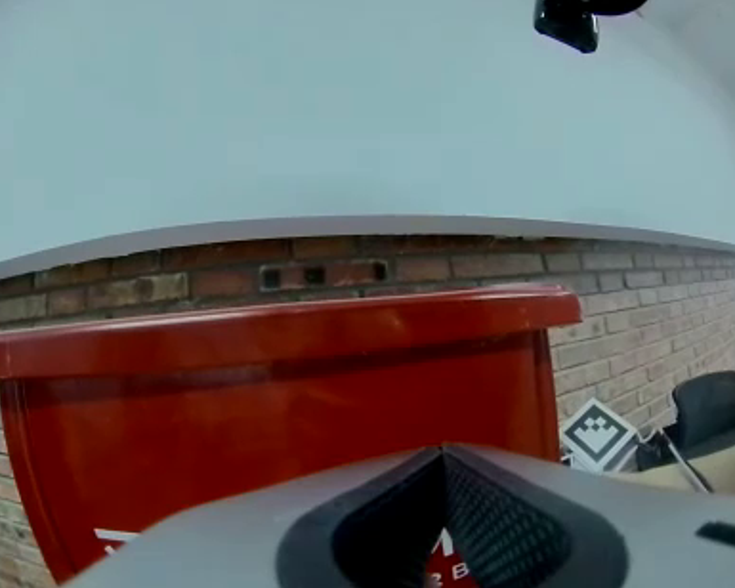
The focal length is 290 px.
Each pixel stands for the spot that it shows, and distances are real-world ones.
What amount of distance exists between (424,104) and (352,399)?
1.547 feet

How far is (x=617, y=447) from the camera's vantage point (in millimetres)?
194

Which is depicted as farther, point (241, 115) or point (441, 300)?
point (241, 115)

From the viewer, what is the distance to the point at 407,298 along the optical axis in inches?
4.90

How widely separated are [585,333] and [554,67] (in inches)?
25.29

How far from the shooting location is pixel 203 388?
0.379 feet

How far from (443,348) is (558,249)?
623 mm

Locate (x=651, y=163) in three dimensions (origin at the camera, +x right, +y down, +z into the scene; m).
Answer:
(0.711, -0.360, 0.481)

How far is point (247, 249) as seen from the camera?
1.673ft

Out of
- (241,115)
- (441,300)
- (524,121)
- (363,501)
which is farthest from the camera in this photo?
(524,121)

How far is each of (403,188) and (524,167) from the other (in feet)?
0.749

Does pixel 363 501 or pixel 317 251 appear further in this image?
pixel 317 251

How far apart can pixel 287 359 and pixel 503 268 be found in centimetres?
55.1

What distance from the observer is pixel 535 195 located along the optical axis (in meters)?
0.429

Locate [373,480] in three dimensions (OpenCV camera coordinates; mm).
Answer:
(0, 59, 84)

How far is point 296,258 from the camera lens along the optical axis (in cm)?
51.9

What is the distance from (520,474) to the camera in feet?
0.234

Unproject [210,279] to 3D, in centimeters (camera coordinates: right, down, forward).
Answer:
(-27.4, -2.5, 49.8)

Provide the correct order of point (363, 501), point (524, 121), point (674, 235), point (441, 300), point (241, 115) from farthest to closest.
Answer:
point (674, 235) > point (524, 121) > point (241, 115) > point (441, 300) > point (363, 501)

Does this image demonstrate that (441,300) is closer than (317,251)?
Yes

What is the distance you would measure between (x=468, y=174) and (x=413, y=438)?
0.413 meters

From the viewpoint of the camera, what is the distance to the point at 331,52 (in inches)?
16.11

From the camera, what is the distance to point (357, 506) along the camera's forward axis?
0.223 feet
